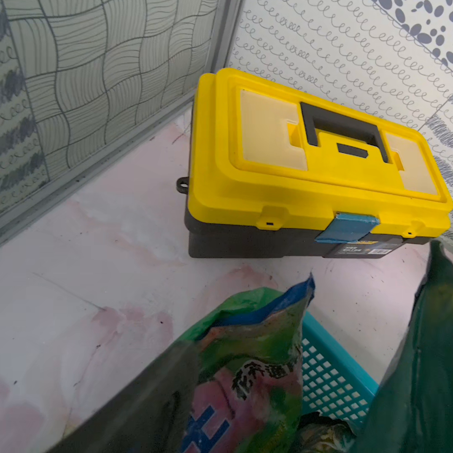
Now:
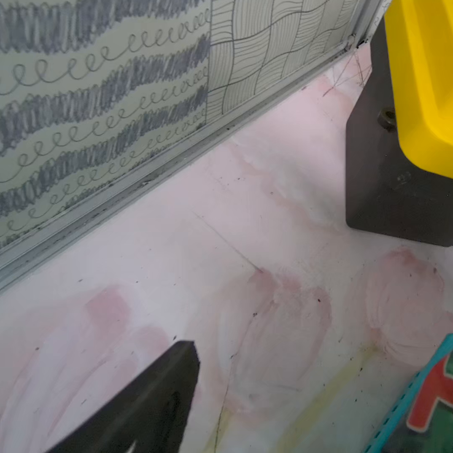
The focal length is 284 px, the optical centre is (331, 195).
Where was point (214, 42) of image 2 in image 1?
[40, 119]
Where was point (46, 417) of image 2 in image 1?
out of view
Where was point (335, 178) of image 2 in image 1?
[180, 218]
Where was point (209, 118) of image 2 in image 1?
[53, 175]
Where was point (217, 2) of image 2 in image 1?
[35, 92]
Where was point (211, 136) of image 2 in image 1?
[57, 191]
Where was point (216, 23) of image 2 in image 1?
[37, 106]
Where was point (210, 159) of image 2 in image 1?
[49, 221]
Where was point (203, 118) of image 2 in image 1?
[45, 176]
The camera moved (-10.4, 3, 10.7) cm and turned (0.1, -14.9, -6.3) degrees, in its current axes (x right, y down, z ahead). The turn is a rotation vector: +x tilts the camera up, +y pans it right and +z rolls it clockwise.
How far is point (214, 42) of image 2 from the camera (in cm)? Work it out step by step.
Match in image 1: (40, 119)
Lens distortion: small, but non-square pixels can throw off triangulation
Depth ≈ 27.0 cm
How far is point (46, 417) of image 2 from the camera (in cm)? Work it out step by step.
Match in image 1: out of view, so can't triangulate
Depth ≈ 16.3 cm
